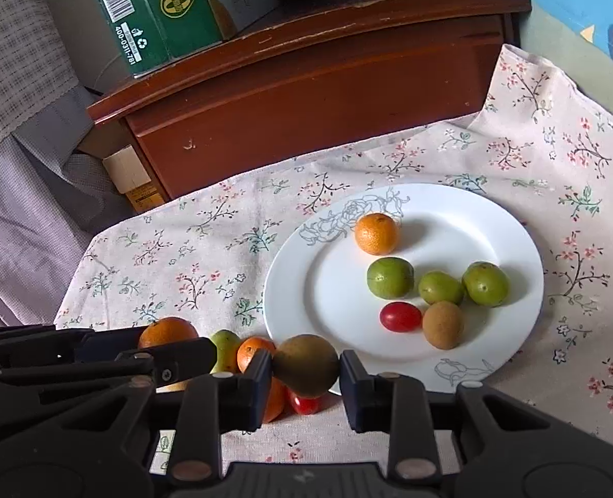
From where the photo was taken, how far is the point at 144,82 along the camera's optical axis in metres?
0.339

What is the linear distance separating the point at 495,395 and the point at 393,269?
167 millimetres

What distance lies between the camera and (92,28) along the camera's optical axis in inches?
23.95

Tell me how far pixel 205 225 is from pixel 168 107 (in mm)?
137

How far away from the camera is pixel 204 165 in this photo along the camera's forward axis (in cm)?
42.5

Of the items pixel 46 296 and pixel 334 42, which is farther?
pixel 46 296

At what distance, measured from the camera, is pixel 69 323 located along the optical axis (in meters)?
0.355

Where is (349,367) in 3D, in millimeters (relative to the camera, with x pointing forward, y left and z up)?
(115, -14, -37)

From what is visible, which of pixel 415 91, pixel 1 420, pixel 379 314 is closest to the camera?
pixel 1 420

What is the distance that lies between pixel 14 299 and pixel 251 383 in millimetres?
679

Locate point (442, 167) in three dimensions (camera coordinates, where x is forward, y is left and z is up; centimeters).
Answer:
(35.2, -13.3, 8.1)

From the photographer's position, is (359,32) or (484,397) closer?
(484,397)

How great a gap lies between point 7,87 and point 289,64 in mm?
457

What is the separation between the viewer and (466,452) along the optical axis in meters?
0.067

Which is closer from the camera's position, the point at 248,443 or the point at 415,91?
the point at 248,443

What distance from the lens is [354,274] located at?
28.3 cm

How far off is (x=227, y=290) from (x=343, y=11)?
272mm

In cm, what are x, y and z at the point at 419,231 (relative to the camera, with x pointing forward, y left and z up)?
(29.7, -9.1, 1.5)

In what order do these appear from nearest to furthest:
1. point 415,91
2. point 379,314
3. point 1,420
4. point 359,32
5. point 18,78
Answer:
point 1,420 < point 379,314 < point 359,32 < point 415,91 < point 18,78

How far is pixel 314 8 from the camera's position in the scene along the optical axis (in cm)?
35.0

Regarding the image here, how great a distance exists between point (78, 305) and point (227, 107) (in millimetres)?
274

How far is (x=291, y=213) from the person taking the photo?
0.369 meters

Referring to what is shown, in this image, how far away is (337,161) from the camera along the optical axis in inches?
15.98
